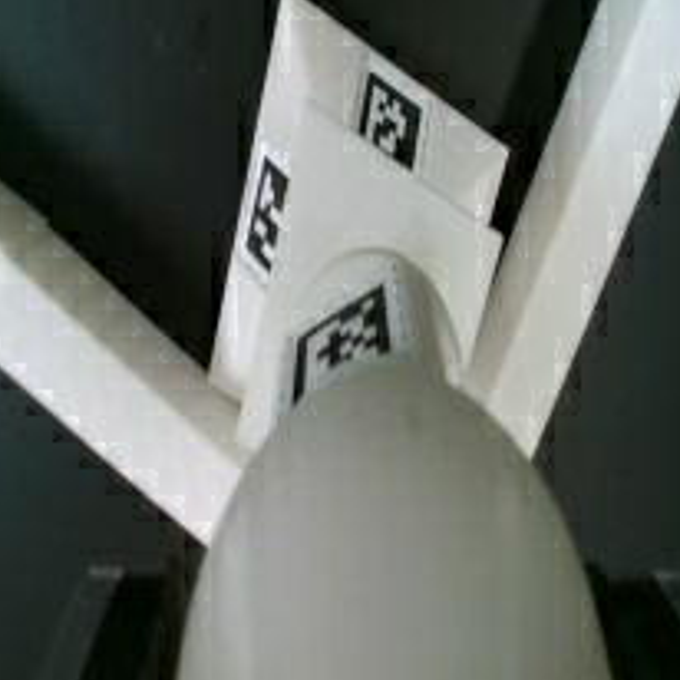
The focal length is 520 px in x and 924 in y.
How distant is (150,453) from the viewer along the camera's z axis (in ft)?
0.58

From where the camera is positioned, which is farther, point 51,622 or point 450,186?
point 51,622

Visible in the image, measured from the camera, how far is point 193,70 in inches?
7.36

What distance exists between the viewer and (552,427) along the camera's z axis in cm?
21.3

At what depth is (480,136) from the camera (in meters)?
0.18

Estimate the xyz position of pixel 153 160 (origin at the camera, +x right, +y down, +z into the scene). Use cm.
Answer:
(-6.8, -3.7, 19.1)

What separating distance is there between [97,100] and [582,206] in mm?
168

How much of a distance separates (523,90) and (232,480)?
13.1 cm

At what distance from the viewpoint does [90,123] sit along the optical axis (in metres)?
0.19

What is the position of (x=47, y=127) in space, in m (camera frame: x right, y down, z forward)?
(-0.104, -0.043, 0.188)

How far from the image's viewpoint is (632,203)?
16.8cm

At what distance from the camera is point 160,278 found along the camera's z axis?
0.650 ft

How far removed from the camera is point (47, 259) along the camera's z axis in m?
0.18

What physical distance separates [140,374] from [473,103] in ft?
0.42

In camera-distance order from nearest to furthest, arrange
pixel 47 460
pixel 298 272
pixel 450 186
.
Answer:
pixel 298 272
pixel 450 186
pixel 47 460

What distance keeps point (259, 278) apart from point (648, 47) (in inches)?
5.24

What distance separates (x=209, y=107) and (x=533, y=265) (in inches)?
4.64

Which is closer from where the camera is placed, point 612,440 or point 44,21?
point 44,21

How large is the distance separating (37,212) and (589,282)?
194 millimetres

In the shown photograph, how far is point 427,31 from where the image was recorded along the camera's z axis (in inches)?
7.36

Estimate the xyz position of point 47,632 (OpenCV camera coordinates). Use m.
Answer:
(-0.121, 0.068, 0.220)

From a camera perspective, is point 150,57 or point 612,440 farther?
point 612,440

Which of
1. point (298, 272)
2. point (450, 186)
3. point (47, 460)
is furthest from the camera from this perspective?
point (47, 460)
